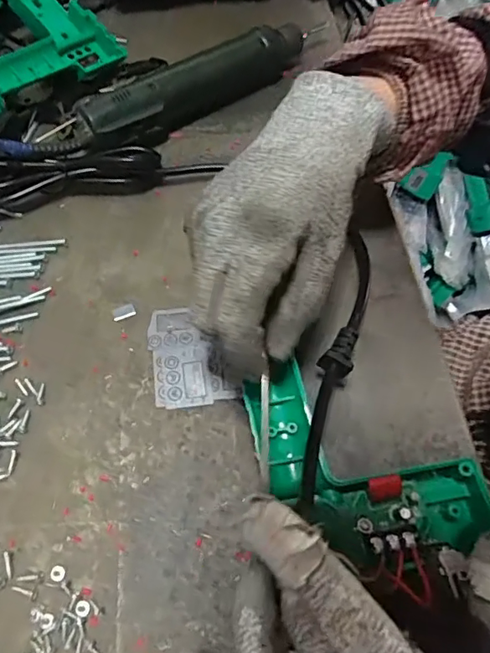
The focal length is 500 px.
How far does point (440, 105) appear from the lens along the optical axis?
0.925 ft

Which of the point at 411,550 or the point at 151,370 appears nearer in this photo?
the point at 411,550

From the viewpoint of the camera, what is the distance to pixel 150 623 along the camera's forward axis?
25.3cm

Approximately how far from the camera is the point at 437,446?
11.91 inches

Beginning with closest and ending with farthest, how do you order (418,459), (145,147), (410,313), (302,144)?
(302,144)
(418,459)
(410,313)
(145,147)

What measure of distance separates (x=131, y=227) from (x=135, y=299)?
0.201ft

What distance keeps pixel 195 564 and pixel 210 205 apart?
18.6 centimetres

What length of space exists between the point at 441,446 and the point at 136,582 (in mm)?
182

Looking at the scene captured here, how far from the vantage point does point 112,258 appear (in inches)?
13.91

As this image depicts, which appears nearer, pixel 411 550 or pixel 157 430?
pixel 411 550

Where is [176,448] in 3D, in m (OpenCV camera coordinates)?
(-0.041, 0.071, 0.295)

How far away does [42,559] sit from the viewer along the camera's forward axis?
0.856 feet

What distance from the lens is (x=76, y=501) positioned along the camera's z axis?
0.907 ft

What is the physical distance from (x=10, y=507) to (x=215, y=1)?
50.7cm

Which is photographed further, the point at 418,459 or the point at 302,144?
the point at 418,459

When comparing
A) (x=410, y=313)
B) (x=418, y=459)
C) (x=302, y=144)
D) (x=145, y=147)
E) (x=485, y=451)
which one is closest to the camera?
(x=302, y=144)

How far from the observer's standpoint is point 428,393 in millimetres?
318

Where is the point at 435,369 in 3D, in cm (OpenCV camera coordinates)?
(11.3, 2.5, 32.6)

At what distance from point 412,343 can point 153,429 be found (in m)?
0.171

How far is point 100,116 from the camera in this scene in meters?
0.365

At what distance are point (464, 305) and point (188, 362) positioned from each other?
973 mm

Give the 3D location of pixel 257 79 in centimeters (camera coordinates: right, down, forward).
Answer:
(1.0, -22.1, 44.2)

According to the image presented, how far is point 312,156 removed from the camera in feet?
0.825
